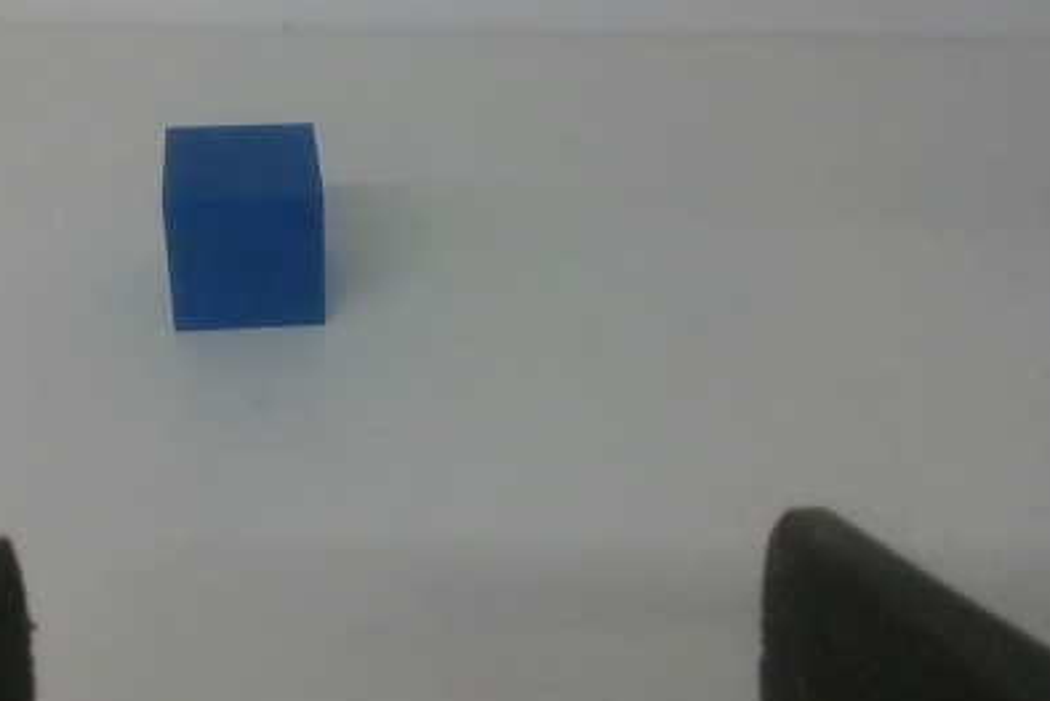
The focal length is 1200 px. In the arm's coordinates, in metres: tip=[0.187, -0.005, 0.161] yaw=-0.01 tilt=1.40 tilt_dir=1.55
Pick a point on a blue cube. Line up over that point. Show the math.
Blue cube: pixel (241, 225)
Going straight down, the gripper lands: below the picture
Error right in the picture ~ -0.039 m
Error up in the picture ~ 0.250 m
Picture right, in the arm's axes = (cos(yaw), sin(yaw)) = (cos(-0.01), sin(-0.01)) = (1.000, -0.010)
Picture up, in the arm's axes = (-sin(yaw), cos(yaw)) = (0.010, 1.000)
Move = error right * picture right + error up * picture up = -0.039 * (1.000, -0.010) + 0.250 * (0.010, 1.000) = (-0.036, 0.250) m
Target = tip + move = (0.187, -0.005) + (-0.036, 0.250) = (0.151, 0.245) m
Distance to move = sqrt((-0.036)**2 + 0.250**2) = 0.253 m
Already lined up (within 0.02 m)? 0.253 >= 0.02, so no
